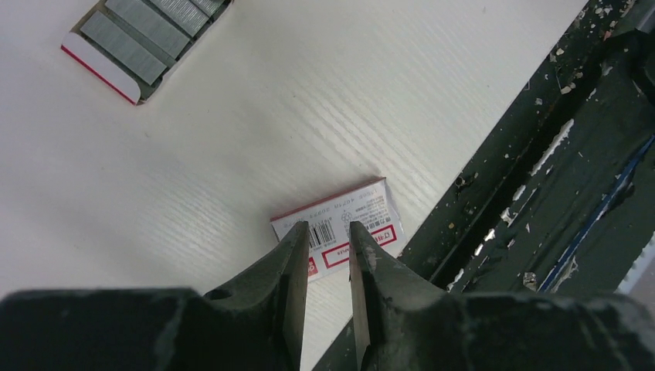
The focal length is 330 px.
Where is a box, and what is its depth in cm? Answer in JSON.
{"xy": [362, 204], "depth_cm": 18.3}
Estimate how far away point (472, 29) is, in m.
0.197
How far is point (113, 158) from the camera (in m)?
0.162
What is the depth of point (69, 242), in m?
0.161
